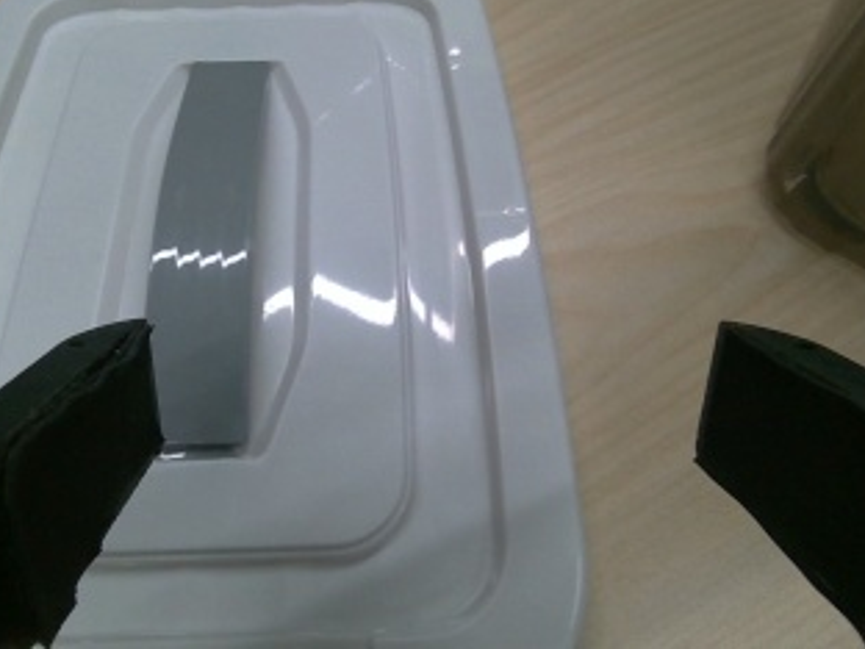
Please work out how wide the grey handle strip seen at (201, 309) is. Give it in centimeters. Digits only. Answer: 2.5
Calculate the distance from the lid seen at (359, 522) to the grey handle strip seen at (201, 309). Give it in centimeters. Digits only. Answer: 6.4
